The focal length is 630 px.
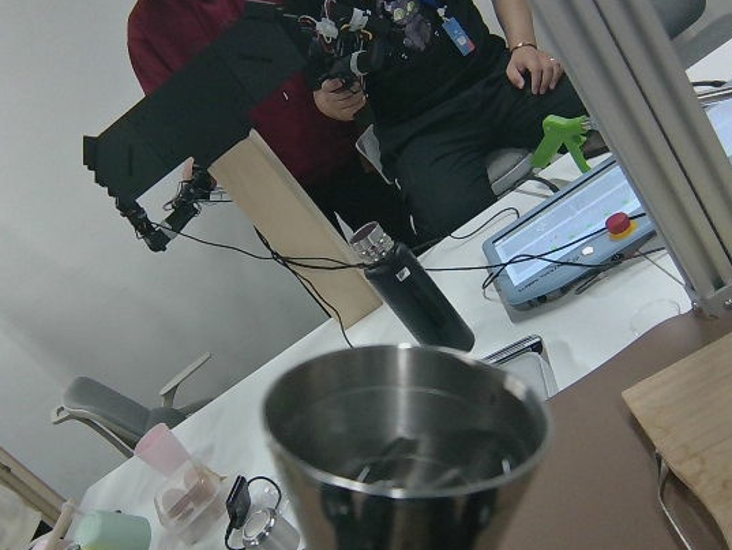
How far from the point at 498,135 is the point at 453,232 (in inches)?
12.09

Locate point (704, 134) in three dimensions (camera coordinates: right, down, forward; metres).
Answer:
(0.242, -0.101, 0.463)

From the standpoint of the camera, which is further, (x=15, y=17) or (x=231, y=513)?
(x=15, y=17)

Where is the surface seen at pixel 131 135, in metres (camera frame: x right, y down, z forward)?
(-0.390, -0.232, 1.038)

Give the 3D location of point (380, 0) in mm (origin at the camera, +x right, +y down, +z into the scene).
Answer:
(34, -631, 1455)

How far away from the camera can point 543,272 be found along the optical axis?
2.888 feet

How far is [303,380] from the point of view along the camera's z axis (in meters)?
0.225

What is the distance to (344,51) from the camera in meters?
1.093

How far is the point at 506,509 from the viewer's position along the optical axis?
7.63 inches

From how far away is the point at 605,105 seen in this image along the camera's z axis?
1.478 ft

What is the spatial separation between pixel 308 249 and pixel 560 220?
0.431 metres

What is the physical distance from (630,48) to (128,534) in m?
0.832

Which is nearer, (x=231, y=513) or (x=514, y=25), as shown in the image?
(x=231, y=513)

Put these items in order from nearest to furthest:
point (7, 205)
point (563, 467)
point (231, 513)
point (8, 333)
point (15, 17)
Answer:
1. point (563, 467)
2. point (231, 513)
3. point (15, 17)
4. point (7, 205)
5. point (8, 333)

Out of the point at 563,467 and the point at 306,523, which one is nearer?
the point at 306,523

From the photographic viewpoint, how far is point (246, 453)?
107.7cm

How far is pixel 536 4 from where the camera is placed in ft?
1.389

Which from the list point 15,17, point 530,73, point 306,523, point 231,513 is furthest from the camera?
point 15,17

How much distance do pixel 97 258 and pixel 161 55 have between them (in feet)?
3.592

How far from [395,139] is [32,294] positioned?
1.713 meters

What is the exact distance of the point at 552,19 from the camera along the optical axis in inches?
16.74

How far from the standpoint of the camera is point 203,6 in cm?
153.5

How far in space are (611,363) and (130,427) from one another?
4.242 feet
